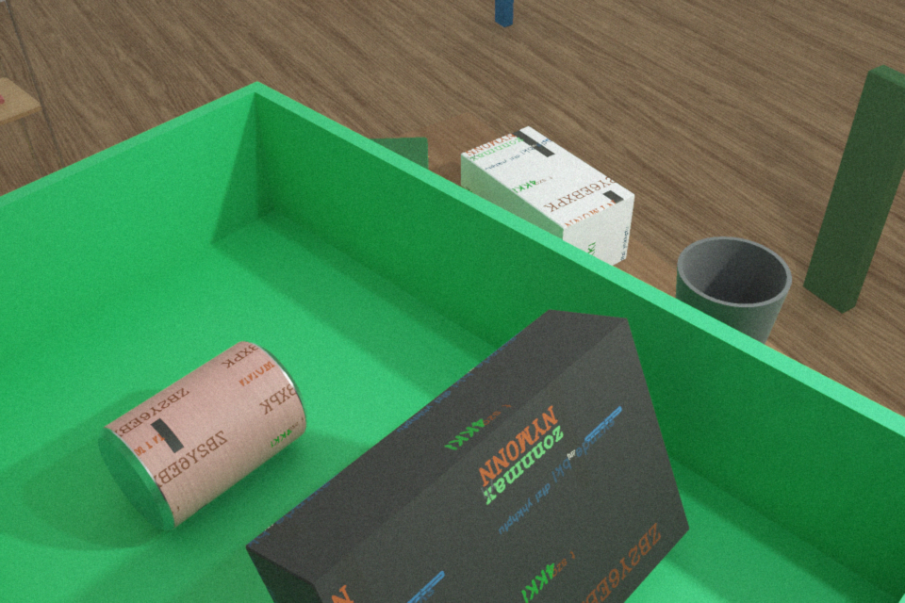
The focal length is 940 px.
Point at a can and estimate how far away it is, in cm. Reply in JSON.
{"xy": [204, 433], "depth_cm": 55.4}
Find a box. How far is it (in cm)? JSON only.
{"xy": [498, 487], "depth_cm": 44.3}
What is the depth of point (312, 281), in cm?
76.1
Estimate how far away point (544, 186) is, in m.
0.748
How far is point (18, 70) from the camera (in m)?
2.918
